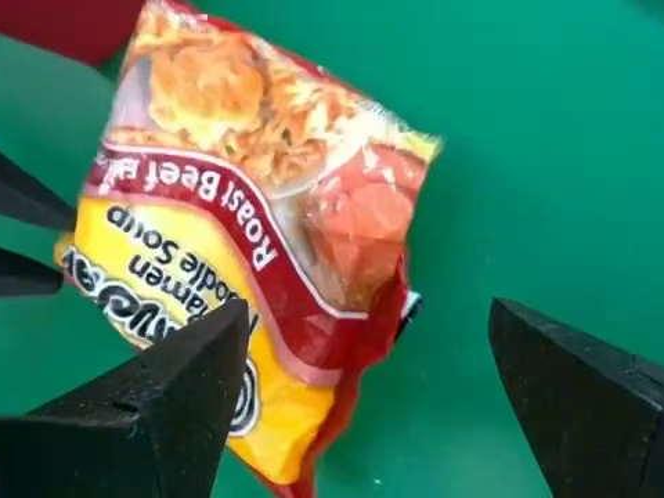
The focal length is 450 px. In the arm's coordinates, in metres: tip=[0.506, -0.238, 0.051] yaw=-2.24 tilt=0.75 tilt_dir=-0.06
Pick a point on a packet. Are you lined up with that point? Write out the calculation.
Packet: pixel (255, 180)
Going straight down, the gripper lands at: (392, 323)
Error right in the image ≈ -0.033 m
Error up in the image ≈ 0.039 m
Image right, in the arm's axes = (cos(yaw), sin(yaw)) = (cos(-2.24), sin(-2.24)) = (-0.620, -0.784)
Image up, in the arm's axes = (-sin(yaw), cos(yaw)) = (0.784, -0.620)
Move = error right × image right + error up × image up = -0.033 × (-0.620, -0.784) + 0.039 × (0.784, -0.620) = (0.051, 0.002) m
Goal = tip + move = (0.506, -0.238) + (0.051, 0.002) = (0.557, -0.236) m
Distance to move = √(0.051² + 0.002²) = 0.051 m
Lined up (within 0.02 m)? 0.051 ≥ 0.02, so no
